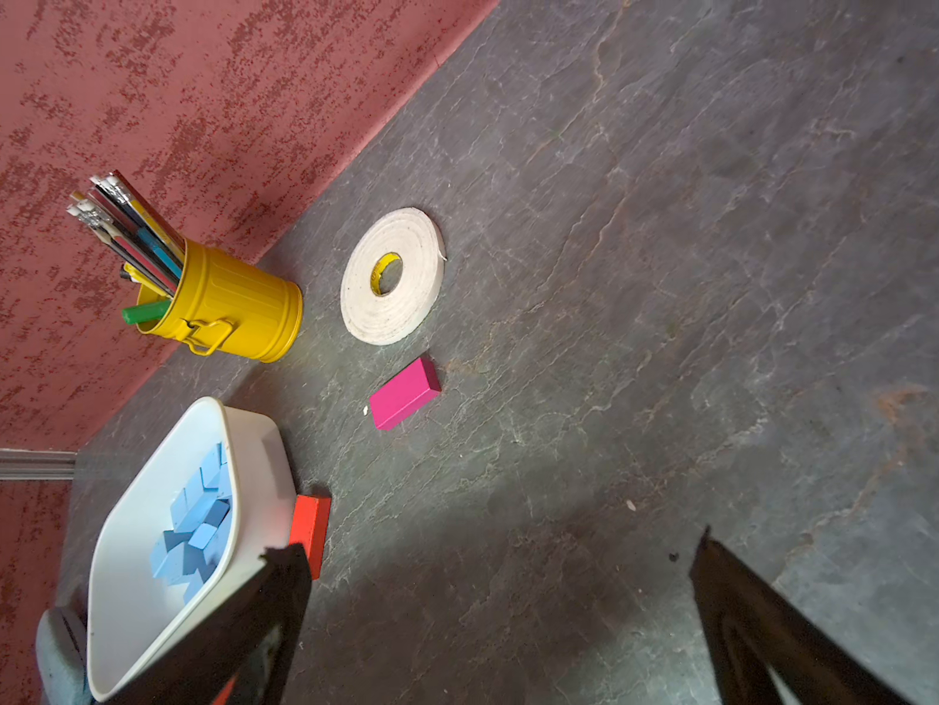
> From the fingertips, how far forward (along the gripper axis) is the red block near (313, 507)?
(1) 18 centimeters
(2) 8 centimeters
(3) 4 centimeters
(1)
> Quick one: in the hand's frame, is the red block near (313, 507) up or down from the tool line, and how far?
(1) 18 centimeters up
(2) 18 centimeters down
(2)
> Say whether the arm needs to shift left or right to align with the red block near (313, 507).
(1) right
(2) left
(2)
